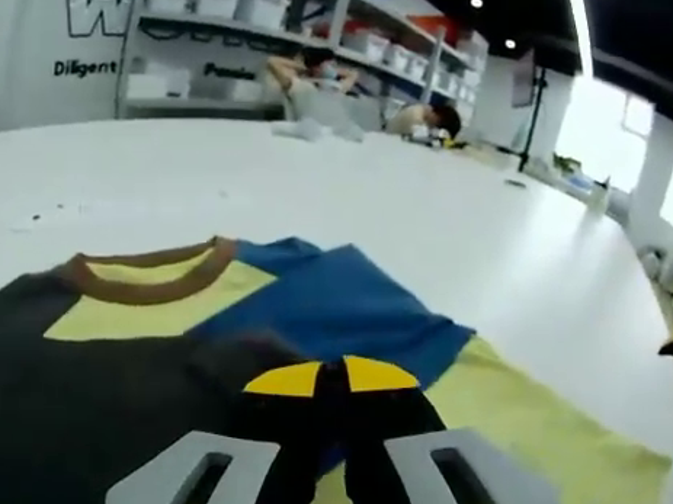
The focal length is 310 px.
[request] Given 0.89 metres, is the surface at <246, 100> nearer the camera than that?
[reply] No
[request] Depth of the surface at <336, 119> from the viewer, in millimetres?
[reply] Approximately 1214 millimetres
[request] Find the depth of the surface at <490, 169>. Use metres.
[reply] Approximately 1.165 metres
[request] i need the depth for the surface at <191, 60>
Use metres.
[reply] Approximately 1.897 metres
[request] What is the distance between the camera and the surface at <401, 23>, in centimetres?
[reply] Approximately 236.1 centimetres
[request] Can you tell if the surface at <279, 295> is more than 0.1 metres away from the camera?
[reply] Yes
